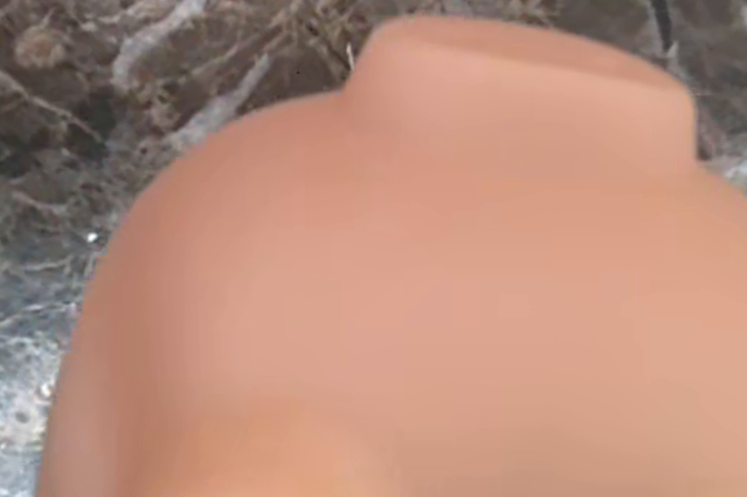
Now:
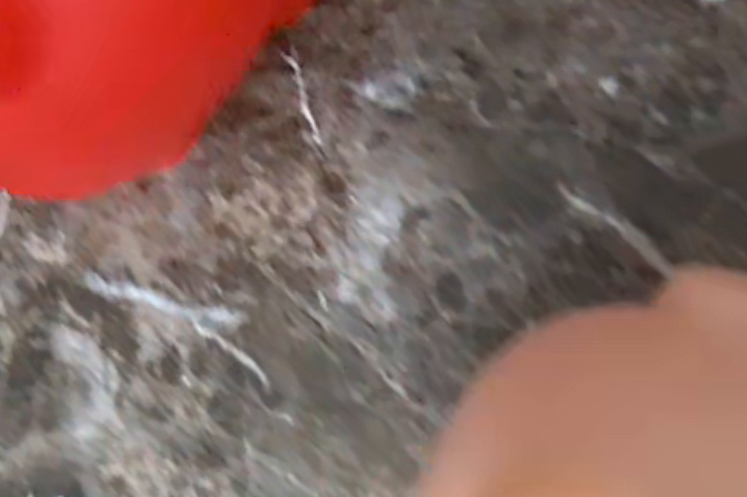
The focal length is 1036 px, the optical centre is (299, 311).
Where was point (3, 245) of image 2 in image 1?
out of view
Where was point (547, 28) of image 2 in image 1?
out of view
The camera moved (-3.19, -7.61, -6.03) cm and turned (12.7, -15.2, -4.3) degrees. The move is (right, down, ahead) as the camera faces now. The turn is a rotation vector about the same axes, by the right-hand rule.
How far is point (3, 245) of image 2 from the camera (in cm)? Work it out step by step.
In image 1: out of view, so can't triangulate
Estimated depth ≈ 29.9 cm
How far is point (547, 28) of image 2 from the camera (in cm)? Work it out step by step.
In image 1: out of view, so can't triangulate
Estimated depth ≈ 26.4 cm
